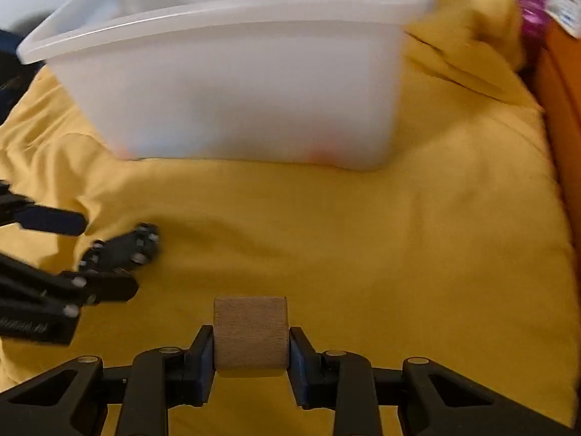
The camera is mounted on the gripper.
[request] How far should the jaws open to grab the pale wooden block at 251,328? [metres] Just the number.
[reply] 0.025
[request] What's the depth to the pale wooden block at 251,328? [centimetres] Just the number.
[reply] 12.2
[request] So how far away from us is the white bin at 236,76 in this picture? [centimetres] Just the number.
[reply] 20.8
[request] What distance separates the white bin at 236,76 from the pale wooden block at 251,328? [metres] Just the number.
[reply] 0.156
